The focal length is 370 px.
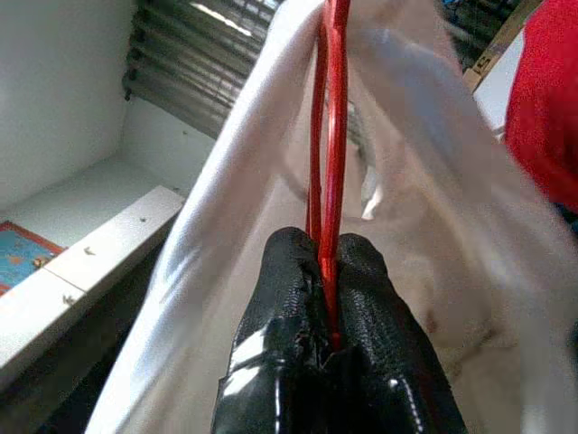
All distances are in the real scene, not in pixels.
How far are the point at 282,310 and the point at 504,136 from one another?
21.0 centimetres

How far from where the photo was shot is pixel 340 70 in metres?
0.087

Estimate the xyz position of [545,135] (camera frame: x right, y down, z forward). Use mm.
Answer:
(140, -44, 199)

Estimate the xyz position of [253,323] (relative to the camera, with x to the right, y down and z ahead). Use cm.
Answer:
(-0.6, 1.8, 6.1)

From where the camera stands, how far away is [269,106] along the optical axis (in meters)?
0.111

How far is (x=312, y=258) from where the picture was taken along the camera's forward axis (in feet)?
0.241

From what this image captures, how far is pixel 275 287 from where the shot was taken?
0.066 meters

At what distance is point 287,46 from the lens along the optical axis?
4.28 inches

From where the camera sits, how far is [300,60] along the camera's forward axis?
4.40 inches

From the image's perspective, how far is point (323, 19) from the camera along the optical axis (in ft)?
0.340

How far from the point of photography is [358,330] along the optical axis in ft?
0.201
